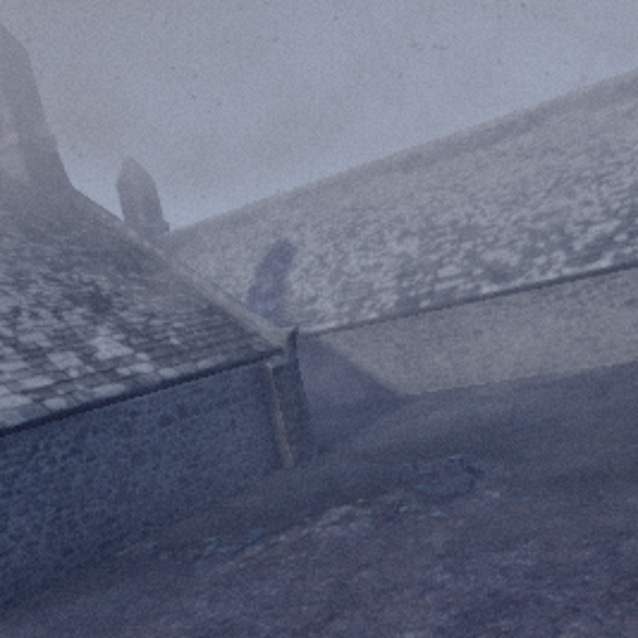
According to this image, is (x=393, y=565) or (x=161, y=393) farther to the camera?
(x=161, y=393)

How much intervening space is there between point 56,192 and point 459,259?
43.8ft

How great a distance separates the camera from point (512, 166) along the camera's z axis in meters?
29.6

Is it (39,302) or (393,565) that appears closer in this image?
(393,565)

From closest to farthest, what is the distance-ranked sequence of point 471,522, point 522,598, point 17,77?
point 522,598 < point 471,522 < point 17,77

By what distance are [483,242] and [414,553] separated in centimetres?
1854

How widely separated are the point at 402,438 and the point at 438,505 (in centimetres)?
680

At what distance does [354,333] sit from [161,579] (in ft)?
57.8

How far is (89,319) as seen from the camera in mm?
16428

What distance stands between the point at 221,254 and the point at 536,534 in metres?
27.7

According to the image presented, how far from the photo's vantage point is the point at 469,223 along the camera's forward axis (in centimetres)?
2853

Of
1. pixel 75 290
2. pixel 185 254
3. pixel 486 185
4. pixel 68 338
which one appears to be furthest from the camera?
pixel 185 254

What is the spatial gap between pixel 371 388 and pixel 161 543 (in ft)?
50.4

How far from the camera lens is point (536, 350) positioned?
25143mm

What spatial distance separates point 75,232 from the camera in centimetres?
1992

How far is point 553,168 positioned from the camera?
92.9 feet

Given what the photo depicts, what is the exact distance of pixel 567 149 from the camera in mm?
28652

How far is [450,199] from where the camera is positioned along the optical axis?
30.1 metres

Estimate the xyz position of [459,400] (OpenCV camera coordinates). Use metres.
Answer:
(4.28, 2.61, 23.52)

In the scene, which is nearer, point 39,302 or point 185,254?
point 39,302

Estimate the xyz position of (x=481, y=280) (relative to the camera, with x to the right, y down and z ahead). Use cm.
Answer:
(529, -102, 2614)

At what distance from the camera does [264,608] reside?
928 cm

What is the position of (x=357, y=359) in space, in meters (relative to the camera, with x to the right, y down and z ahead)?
(1.37, 1.66, 28.38)
